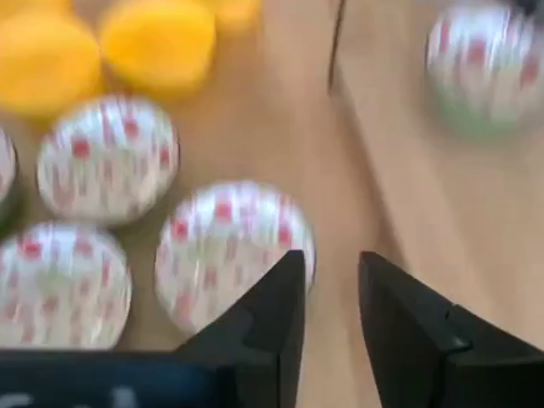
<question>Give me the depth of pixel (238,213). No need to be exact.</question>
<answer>346 mm</answer>
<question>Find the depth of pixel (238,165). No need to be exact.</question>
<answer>421 mm</answer>
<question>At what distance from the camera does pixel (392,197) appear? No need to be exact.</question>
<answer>331 mm</answer>
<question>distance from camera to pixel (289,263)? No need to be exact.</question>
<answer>95 mm</answer>
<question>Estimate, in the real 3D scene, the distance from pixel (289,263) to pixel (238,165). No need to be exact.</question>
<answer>332 mm</answer>
